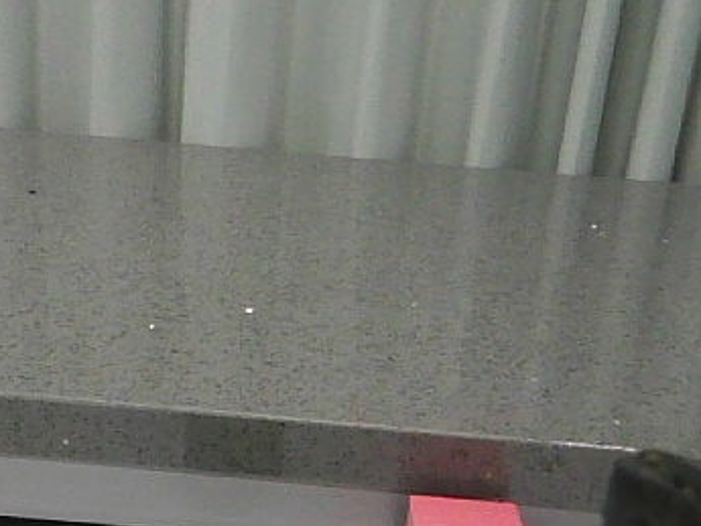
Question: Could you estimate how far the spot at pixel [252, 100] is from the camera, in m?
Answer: Roughly 1.177 meters.

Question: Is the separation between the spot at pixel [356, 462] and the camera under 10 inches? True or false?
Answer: False.

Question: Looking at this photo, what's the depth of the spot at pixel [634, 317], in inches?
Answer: Roughly 30.2 inches.

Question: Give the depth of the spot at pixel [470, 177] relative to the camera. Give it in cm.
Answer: Roughly 114.3 centimeters.

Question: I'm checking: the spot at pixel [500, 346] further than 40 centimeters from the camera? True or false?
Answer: True.

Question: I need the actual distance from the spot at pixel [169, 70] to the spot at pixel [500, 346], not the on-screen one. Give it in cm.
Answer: Roughly 67.3 centimeters.

